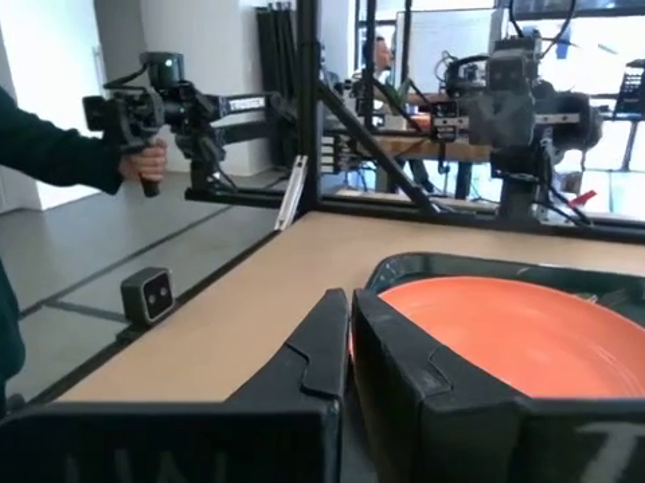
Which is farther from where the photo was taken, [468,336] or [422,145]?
[422,145]

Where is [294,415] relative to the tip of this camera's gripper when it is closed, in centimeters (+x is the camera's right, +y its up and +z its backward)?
(-1.1, 0.4, 7.4)

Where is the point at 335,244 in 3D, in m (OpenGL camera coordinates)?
(0.020, -0.005, -0.695)

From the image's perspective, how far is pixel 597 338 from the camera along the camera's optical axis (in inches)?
15.21

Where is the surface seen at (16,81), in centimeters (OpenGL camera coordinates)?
(-237.1, 124.5, -331.0)

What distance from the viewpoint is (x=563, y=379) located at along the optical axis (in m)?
0.359

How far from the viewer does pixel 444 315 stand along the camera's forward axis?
1.441ft

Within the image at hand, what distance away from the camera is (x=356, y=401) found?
0.346 meters

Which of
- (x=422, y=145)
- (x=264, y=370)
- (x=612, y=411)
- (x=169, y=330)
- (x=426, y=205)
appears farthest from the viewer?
(x=422, y=145)

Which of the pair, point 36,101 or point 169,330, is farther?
point 36,101

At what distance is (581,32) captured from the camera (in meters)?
3.760

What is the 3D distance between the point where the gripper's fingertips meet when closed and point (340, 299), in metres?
0.014

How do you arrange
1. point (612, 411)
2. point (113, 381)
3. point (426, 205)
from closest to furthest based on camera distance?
1. point (612, 411)
2. point (113, 381)
3. point (426, 205)

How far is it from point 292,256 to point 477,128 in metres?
0.307

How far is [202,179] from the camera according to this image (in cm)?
95.5

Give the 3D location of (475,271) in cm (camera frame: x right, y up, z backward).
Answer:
(19.3, -3.8, -55.6)

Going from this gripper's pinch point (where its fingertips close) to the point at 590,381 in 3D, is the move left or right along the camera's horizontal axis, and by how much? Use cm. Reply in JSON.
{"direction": "right", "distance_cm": 20.5}

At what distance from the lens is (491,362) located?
38.8cm

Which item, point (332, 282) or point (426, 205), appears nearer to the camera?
point (332, 282)

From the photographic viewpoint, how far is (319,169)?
818 mm

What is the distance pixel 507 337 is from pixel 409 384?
1.314 ft

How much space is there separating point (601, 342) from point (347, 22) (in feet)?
11.642

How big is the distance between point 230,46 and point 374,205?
341.8cm

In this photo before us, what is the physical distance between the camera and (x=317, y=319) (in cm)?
8.5

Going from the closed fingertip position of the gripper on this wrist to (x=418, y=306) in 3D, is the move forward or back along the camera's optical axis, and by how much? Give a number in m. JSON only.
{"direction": "forward", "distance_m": 0.329}

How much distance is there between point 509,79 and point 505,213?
24.7 cm

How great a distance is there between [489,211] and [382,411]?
2.511ft
